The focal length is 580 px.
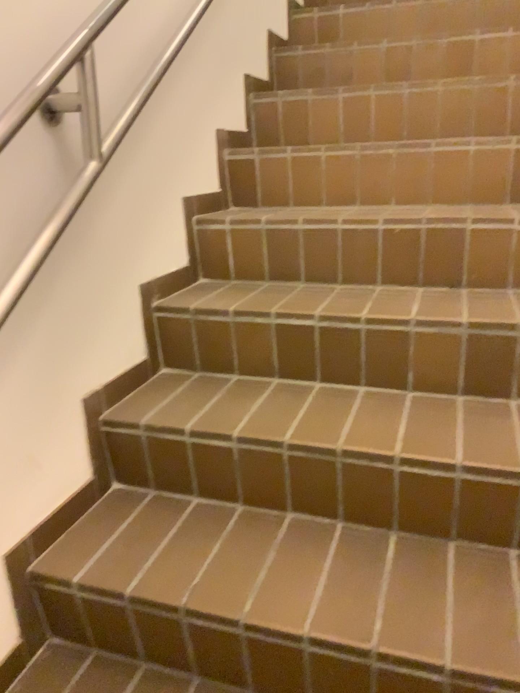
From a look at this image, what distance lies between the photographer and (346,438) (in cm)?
112

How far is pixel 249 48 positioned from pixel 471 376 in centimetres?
144

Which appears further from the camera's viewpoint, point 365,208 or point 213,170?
point 213,170

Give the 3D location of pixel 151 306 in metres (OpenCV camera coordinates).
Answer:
(-0.26, -0.08, 1.43)

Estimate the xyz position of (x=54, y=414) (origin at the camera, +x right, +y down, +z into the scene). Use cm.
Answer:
(-40, 15, 113)

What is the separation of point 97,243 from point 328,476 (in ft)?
2.22

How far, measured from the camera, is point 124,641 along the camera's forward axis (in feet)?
3.57

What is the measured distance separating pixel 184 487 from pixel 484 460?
63 centimetres

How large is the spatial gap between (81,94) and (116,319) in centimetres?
48

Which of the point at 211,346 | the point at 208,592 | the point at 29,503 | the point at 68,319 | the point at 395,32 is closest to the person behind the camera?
the point at 208,592

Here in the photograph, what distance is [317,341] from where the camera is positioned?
1369mm

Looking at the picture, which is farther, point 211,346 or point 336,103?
point 336,103

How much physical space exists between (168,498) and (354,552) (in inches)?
16.8

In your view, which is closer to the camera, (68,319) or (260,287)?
(68,319)

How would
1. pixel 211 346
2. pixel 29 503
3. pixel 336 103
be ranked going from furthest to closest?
pixel 336 103
pixel 211 346
pixel 29 503

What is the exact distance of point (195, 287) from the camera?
5.18 ft

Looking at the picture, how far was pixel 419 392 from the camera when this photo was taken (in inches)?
51.4

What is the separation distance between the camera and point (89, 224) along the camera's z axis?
1.20 metres

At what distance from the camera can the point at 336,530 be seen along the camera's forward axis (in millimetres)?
1132

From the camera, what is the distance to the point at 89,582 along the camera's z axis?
3.42 ft

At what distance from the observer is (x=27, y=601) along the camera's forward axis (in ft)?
3.51

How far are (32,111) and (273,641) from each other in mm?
982

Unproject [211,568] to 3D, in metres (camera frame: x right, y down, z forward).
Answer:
(-0.09, 0.41, 1.04)
